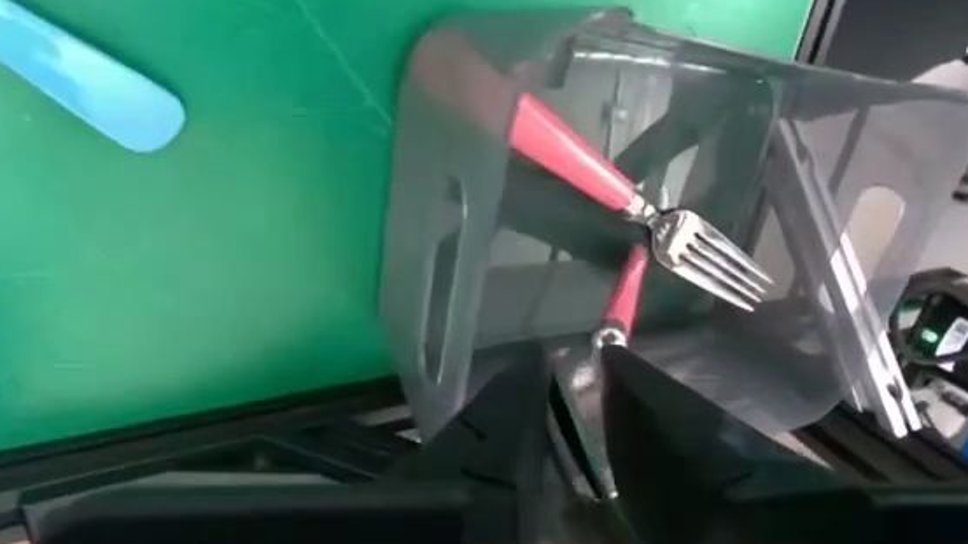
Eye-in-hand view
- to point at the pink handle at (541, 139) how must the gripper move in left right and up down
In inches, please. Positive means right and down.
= -0.2, -1.3
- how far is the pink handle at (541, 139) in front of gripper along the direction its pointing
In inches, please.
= 3.6
